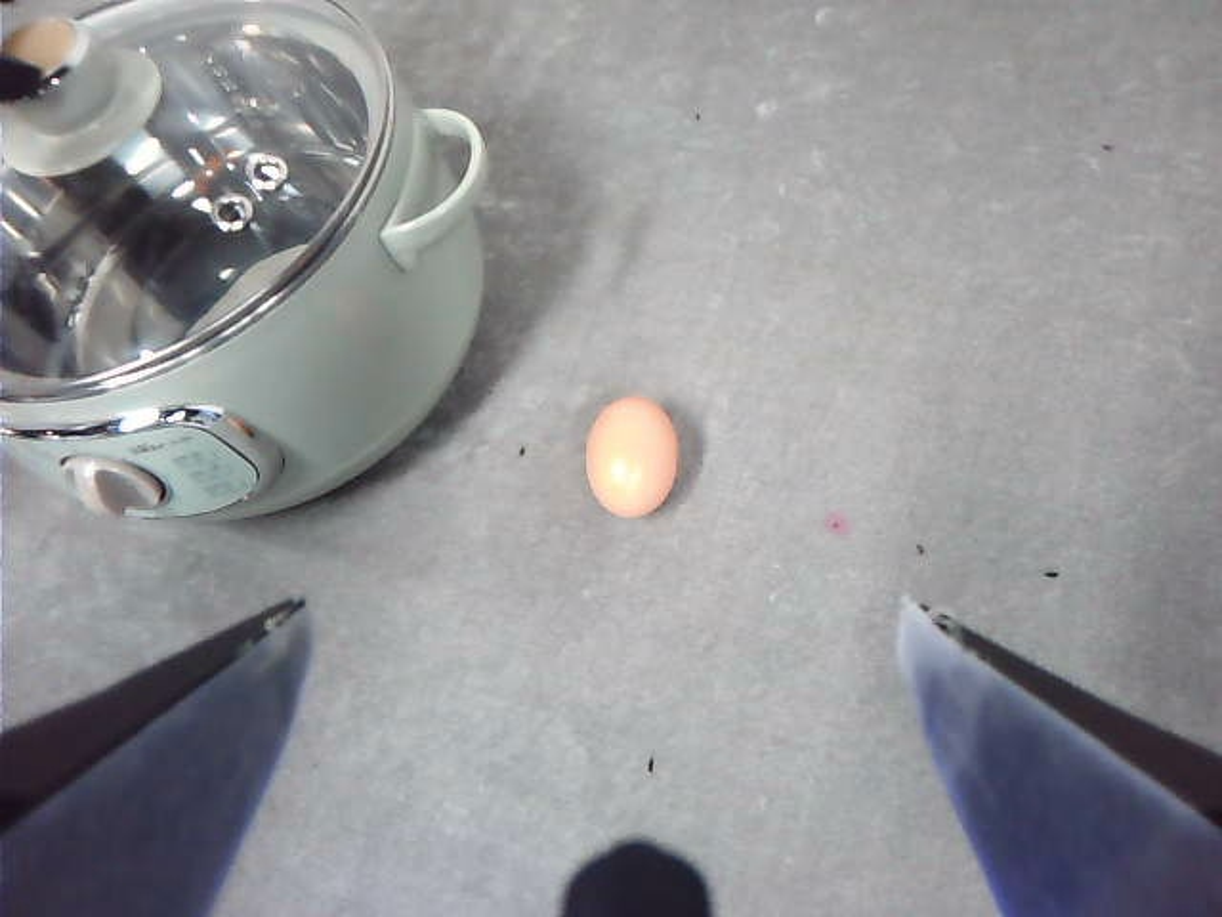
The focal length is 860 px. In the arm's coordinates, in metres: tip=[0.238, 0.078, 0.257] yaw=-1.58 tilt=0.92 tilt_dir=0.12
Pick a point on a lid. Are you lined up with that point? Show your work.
Lid: at (197, 144)
Going straight down, the gripper lands at: (716, 832)
Error right in the image ≈ -0.242 m
Error up in the image ≈ 0.310 m
Image right, in the arm's axes = (cos(yaw), sin(yaw)) = (cos(-1.58), sin(-1.58)) = (-0.009, -1.000)
Image up, in the arm's axes = (-sin(yaw), cos(yaw)) = (1.000, -0.009)
Move = error right * image right + error up * image up = -0.242 * (-0.009, -1.000) + 0.310 * (1.000, -0.009) = (0.312, 0.239) m
Target = tip + move = (0.238, 0.078) + (0.312, 0.239) = (0.550, 0.317) m
Length of the move = sqrt(0.312^2 + 0.239^2) = 0.393 m
Lined up (within 0.02 m)? 0.393 >= 0.02, so no
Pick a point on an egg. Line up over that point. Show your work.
Egg: at (634, 440)
Going straight down, the gripper lands at: (716, 832)
Error right in the image ≈ -0.027 m
Error up in the image ≈ 0.156 m
Image right, in the arm's axes = (cos(yaw), sin(yaw)) = (cos(-1.58), sin(-1.58)) = (-0.009, -1.000)
Image up, in the arm's axes = (-sin(yaw), cos(yaw)) = (1.000, -0.009)
Move = error right * image right + error up * image up = -0.027 * (-0.009, -1.000) + 0.156 * (1.000, -0.009) = (0.156, 0.026) m
Target = tip + move = (0.238, 0.078) + (0.156, 0.026) = (0.394, 0.104) m
Length of the move = sqrt(0.156^2 + 0.026^2) = 0.158 m
Lined up already (within 0.02 m)? 0.158 >= 0.02, so no
